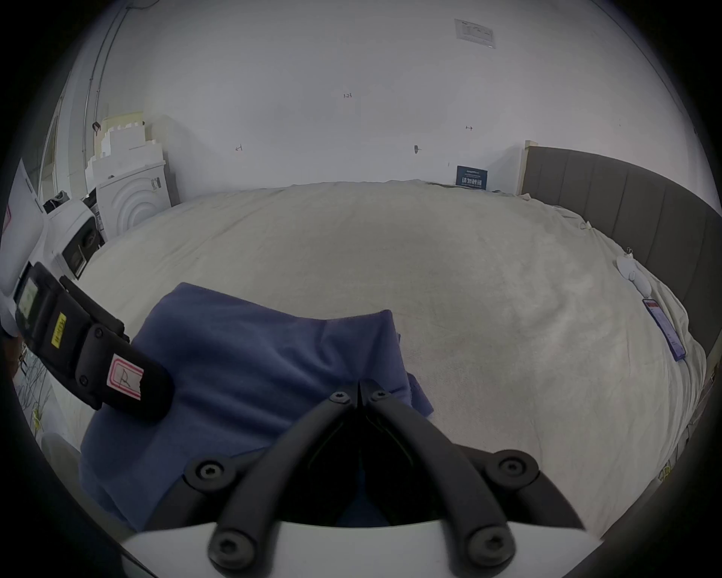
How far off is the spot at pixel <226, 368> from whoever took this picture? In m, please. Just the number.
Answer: 0.126
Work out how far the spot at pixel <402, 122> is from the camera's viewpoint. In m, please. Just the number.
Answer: 0.819
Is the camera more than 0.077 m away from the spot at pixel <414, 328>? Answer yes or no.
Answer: yes
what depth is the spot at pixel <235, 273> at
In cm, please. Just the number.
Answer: 24.0
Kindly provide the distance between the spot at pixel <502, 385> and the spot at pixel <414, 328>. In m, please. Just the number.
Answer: 0.084
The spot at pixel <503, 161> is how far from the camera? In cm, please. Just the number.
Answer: 84.1
